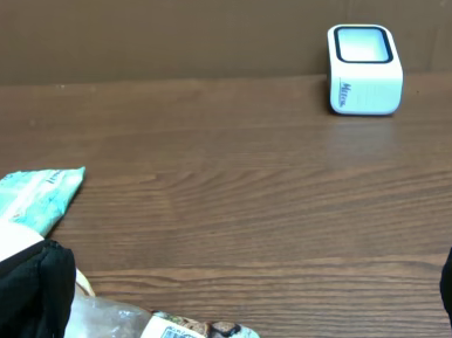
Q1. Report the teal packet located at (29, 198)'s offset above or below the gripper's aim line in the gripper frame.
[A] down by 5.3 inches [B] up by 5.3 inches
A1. [A] down by 5.3 inches

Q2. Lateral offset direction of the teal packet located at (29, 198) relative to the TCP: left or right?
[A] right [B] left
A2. [B] left

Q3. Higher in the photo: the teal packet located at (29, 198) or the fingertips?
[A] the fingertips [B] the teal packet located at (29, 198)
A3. [B] the teal packet located at (29, 198)

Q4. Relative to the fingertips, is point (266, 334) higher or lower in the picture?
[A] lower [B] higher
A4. [A] lower

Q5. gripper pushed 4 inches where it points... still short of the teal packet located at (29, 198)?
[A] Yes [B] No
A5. [A] Yes

